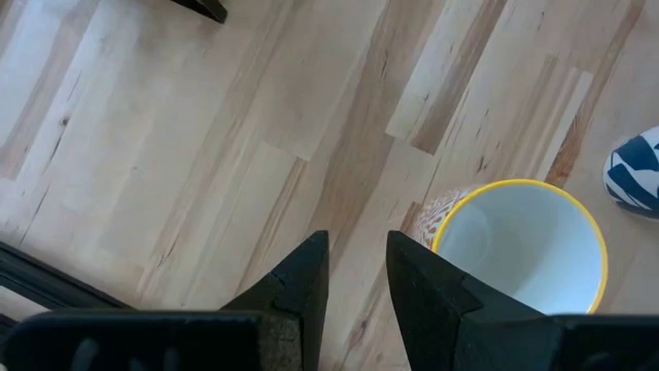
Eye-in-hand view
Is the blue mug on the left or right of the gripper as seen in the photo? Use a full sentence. The lateral correction needed for the blue mug is to the right.
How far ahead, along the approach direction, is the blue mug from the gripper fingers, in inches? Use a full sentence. The axial distance from the jaws to the blue mug is 5.0 inches.
